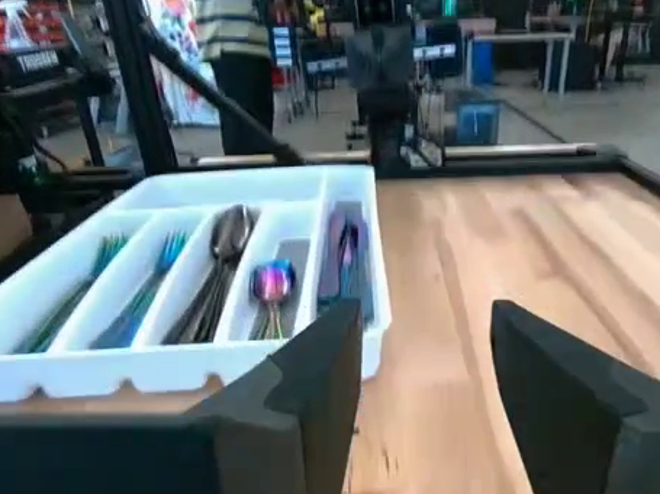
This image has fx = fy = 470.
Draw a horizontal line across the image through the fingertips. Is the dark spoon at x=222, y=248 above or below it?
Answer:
above
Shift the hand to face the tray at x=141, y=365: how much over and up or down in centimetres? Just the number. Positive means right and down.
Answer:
(-16.8, 12.6)
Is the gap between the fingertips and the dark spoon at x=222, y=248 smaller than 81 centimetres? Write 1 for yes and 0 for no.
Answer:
1
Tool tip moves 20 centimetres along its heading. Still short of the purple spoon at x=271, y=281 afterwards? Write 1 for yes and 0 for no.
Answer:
1
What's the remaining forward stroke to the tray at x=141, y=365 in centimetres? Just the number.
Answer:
16.1
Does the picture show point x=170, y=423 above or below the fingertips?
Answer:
below
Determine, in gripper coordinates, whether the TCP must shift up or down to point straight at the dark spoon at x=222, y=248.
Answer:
down
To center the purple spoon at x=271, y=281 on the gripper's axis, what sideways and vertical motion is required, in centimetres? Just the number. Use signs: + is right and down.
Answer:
(-10.7, 11.8)
